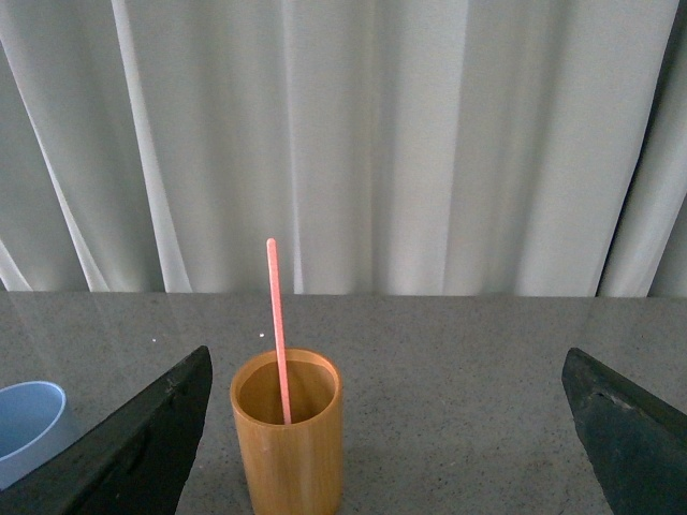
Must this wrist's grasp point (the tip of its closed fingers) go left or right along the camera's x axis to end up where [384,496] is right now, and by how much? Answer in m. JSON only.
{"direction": "right", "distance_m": 0.028}

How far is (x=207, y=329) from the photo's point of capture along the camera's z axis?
0.580 m

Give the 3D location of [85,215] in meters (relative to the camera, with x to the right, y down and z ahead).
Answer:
(-0.360, -0.067, 0.590)

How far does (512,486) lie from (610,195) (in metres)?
0.399

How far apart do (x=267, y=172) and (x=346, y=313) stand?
226 millimetres

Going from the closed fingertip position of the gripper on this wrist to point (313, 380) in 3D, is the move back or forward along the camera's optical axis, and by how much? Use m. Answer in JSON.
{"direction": "forward", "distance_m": 0.247}

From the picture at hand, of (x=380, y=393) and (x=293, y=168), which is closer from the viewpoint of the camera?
(x=380, y=393)

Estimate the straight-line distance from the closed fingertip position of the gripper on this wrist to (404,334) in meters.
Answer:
0.476

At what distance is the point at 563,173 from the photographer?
55.1 centimetres

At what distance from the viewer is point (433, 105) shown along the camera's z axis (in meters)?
0.503

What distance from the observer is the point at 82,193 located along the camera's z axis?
1.880ft

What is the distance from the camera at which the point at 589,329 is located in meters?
0.567

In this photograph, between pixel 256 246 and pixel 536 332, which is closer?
pixel 536 332

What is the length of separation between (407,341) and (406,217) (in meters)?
0.169

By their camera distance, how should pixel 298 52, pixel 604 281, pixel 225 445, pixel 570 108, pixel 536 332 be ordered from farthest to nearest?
pixel 604 281 > pixel 536 332 > pixel 570 108 > pixel 298 52 > pixel 225 445

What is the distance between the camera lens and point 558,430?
427 mm

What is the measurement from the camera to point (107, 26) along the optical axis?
0.500 metres

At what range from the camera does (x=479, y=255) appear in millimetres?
616

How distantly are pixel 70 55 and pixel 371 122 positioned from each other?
366mm

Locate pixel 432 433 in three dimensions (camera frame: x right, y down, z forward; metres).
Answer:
(0.088, 0.171, 0.426)

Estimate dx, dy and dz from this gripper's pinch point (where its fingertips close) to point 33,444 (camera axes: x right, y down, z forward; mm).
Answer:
(-228, 107, 200)

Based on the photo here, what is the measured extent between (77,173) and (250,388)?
1.377ft

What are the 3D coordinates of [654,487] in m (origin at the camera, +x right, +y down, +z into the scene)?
(0.054, 0.039, 0.074)

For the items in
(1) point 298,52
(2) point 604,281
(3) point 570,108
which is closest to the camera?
(1) point 298,52

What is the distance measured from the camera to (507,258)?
0.634 metres

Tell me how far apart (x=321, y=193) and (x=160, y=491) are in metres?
0.505
